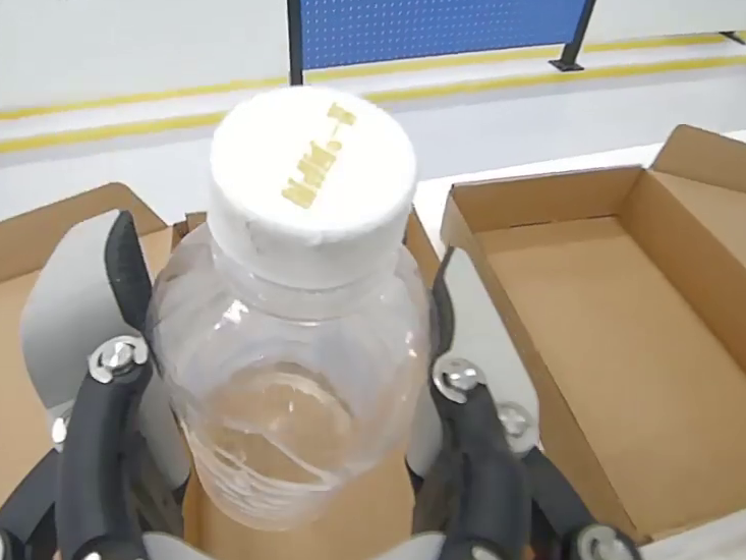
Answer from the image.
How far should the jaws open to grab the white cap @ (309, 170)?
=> Approx. 0.033 meters
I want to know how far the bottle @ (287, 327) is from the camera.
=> Approx. 0.093 meters
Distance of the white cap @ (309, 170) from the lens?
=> Approx. 0.079 meters
